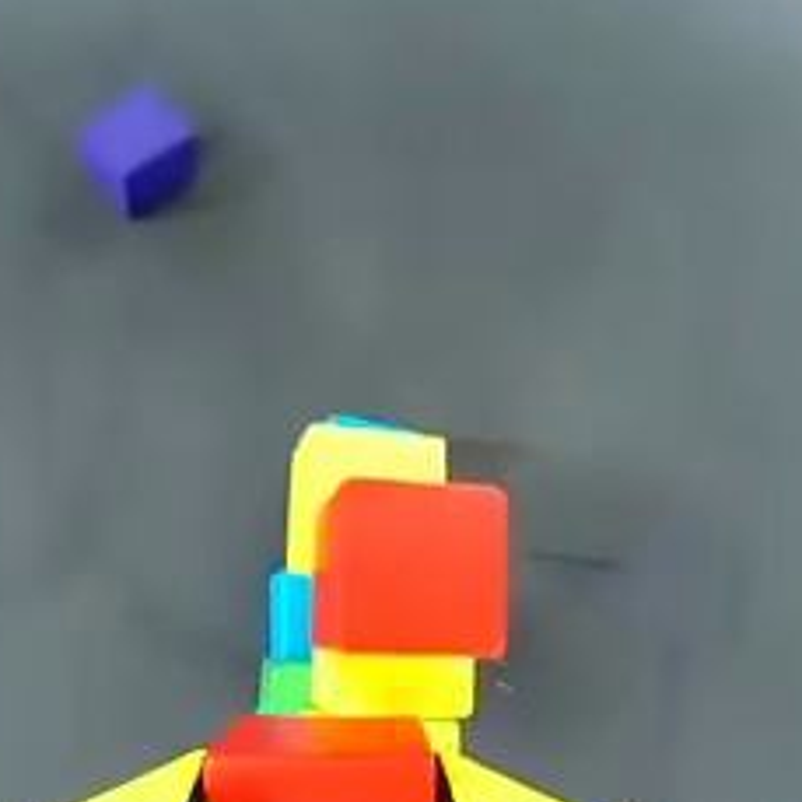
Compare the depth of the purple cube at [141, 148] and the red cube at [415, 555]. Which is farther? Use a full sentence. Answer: Of the purple cube at [141, 148] and the red cube at [415, 555], the more distant from the viewpoint is the purple cube.
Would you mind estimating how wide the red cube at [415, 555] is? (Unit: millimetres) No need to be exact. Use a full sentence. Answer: A grasp on the red cube at [415, 555] requires a jaw opening of about 31 mm.
